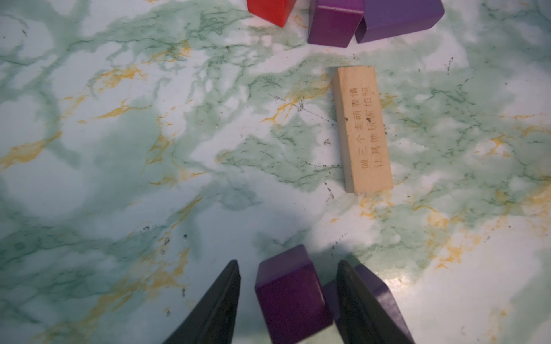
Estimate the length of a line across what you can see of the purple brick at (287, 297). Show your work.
Actual size ≈ 2.9 cm
Edge pixels: (260, 307), (320, 286)
Size in the image = √((320 - 260)² + (307 - 286)²) = 64 px
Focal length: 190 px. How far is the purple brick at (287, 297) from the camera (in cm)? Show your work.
Distance = focal length · actual size / size in the image = 190 · 2.9 / 64 = 8.6 cm
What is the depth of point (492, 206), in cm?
13.5
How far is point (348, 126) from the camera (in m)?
0.119
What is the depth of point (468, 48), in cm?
15.1
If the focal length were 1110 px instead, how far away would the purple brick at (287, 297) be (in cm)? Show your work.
Distance = focal length · actual size / size in the image = 1110 · 2.9 / 64 = 50.3 cm
